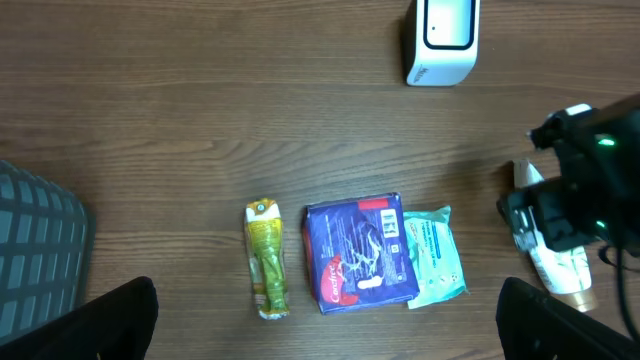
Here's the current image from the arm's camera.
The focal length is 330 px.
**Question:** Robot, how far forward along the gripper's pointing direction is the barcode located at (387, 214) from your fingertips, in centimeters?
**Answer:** Roughly 26.7 centimeters ahead of the tips.

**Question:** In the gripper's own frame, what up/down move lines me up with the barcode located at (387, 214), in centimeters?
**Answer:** The up/down move of the end effector in its own frame that lines it up with the barcode located at (387, 214) is 13.8 centimeters down.

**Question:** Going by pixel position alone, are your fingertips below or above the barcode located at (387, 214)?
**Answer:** The fingertips appear below the barcode located at (387, 214) in the shot.

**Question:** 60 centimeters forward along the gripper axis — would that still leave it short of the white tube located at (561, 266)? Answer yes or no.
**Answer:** no

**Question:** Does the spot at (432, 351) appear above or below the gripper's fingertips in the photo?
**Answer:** In the photo, the spot at (432, 351) is below the gripper's fingertips.

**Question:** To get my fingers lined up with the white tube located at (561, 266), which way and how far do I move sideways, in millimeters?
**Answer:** Roughly 305 millimeters right.

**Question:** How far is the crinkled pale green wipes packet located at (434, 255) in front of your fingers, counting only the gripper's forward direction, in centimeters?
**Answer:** Estimated 26.4 centimeters.

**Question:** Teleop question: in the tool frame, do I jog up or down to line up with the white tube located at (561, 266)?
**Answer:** In the end effector's frame, pointing straight at the white tube located at (561, 266) requires the gripper to move down.

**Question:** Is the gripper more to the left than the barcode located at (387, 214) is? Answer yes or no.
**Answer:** yes

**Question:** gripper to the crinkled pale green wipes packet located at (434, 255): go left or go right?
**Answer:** I'm going with right.

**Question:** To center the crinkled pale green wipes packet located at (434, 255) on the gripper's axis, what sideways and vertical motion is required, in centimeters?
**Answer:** The gripper should go 14.6 centimeters right and 19.9 centimeters down.

